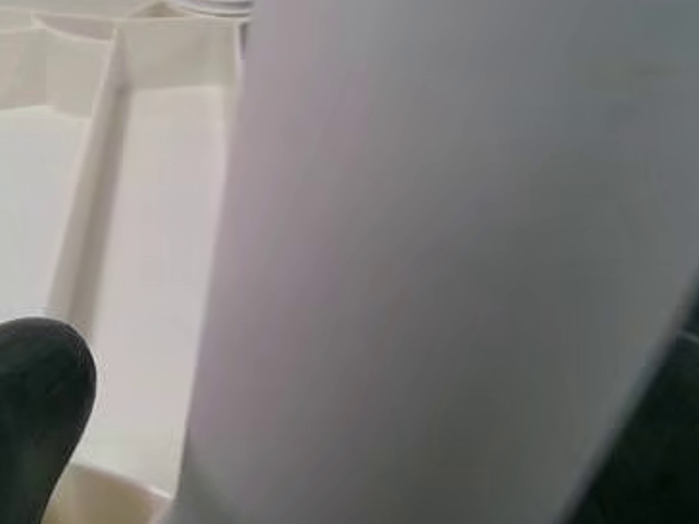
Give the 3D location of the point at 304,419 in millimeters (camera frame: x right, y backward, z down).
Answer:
(-4, -60, 12)

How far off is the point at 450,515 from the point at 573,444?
0.036 feet

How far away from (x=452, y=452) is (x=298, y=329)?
0.60 inches

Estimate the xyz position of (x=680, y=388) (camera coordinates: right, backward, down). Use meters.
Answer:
(0.031, -0.078, 0.012)

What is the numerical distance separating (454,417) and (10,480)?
0.138ft

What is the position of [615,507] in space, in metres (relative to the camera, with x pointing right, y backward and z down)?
(0.027, -0.083, 0.025)

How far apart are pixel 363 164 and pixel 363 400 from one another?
0.018 metres

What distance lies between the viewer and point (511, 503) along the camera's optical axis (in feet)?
0.209

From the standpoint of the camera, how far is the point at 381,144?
54 millimetres

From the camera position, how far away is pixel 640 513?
80mm

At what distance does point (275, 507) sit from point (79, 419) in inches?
1.55

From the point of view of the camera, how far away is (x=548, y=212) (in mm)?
55

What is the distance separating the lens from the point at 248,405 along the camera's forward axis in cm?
6.1

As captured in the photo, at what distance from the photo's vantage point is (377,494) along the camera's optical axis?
0.204 ft

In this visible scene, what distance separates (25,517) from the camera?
7.4 centimetres

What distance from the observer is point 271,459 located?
62 millimetres

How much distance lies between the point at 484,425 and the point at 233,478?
0.069 feet

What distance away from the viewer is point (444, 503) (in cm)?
6.3
